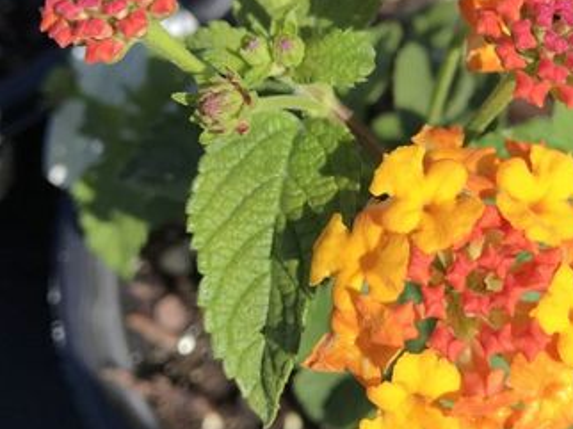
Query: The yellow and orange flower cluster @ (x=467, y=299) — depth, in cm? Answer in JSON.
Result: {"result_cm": 29.2}
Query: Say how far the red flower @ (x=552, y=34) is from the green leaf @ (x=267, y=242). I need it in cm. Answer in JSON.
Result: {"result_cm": 5.8}
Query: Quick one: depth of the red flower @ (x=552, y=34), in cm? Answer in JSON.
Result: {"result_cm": 28.5}
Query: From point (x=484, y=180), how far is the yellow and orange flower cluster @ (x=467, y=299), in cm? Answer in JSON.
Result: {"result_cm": 1.9}
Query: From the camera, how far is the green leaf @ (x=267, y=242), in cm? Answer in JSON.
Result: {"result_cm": 30.2}
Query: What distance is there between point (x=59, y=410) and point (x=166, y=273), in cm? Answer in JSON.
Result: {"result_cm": 6.9}
